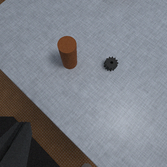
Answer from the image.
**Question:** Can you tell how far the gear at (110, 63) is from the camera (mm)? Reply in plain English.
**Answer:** The range from the camera to the gear at (110, 63) is 327 mm.

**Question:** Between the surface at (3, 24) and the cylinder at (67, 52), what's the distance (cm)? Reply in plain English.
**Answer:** distance from the surface at (3, 24) to the cylinder at (67, 52) is roughly 25.0 cm

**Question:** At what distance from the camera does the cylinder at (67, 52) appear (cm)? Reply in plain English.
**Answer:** The cylinder at (67, 52) sits 25.6 cm from the camera.

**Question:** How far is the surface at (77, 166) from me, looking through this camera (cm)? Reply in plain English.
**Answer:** Along the camera's viewing axis, the surface at (77, 166) is 99.8 cm out.

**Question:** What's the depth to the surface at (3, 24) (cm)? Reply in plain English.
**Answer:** Seen from the camera, the surface at (3, 24) lies at a depth of 36.8 cm.

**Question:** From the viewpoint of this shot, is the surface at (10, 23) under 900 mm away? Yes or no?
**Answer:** yes

